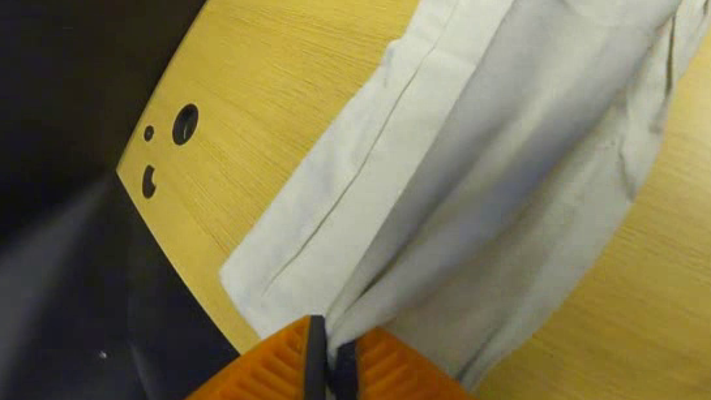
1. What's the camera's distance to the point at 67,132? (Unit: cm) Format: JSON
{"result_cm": 46.9}
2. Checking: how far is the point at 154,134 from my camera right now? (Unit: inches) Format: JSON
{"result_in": 20.9}
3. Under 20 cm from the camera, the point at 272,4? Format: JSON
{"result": false}
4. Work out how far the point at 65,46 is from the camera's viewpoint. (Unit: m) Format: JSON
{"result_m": 0.383}
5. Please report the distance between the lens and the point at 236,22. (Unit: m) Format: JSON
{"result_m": 0.483}
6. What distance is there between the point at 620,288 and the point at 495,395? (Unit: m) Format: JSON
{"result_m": 0.101}
